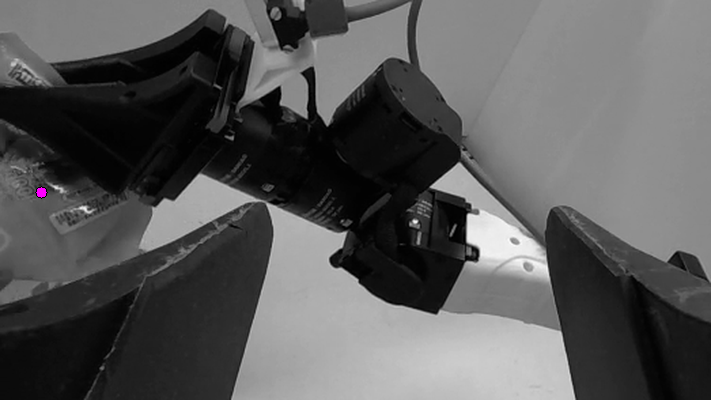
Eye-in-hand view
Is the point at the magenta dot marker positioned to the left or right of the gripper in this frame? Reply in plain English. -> For alignment with the point at the magenta dot marker, the direction of travel is left.
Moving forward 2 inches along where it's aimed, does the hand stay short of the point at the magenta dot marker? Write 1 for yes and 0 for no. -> 1
